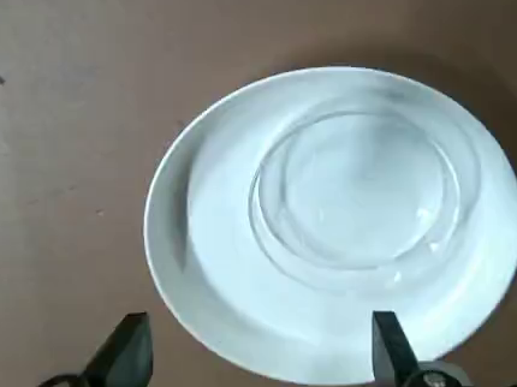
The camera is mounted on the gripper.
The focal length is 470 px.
Q: displacement to the dish located at [338, 219], fingertip origin, gripper axes
A: Right: 33 millimeters / up: 14 millimeters / forward: 88 millimeters
